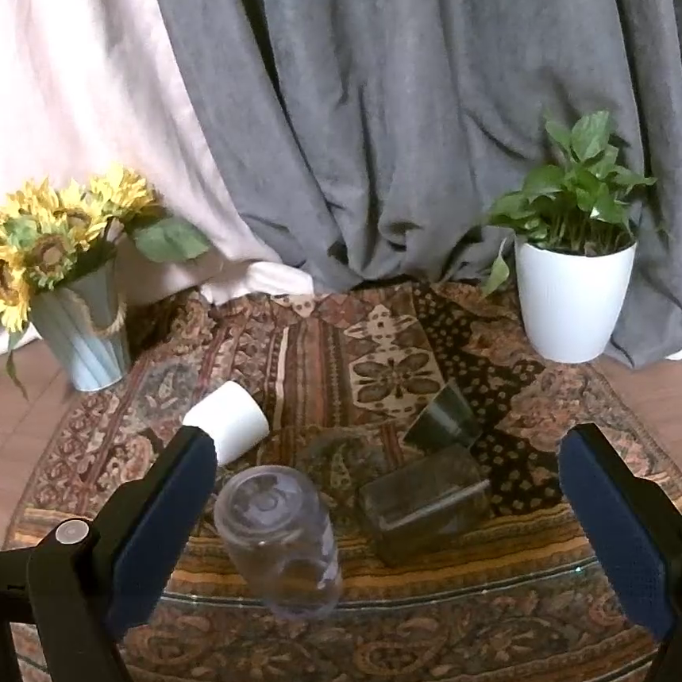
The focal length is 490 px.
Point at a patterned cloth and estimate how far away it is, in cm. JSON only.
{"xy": [491, 660], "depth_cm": 26.1}
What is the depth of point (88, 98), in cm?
50.5
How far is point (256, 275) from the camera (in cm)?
69.7
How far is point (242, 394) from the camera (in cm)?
44.7
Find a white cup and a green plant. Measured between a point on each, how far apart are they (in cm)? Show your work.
White cup: at (236, 423), depth ≈ 43.5 cm
Green plant: at (571, 205), depth ≈ 46.7 cm
Offset across the image ≈ 39.2 cm
Depth offset = 46.7 − 43.5 = 3.2 cm
Distance = √(offset across the image² + depth offset²) = √(39.2² + 3.2²) = 39.3 cm
